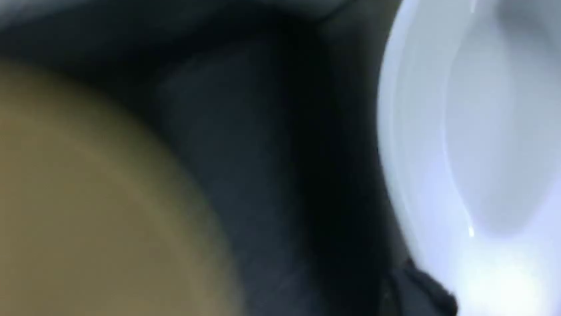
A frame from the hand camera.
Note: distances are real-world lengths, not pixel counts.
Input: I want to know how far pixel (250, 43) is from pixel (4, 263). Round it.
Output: about 0.15 m
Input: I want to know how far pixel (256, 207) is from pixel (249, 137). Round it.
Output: about 0.03 m
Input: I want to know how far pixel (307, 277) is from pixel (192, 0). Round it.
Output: about 0.14 m
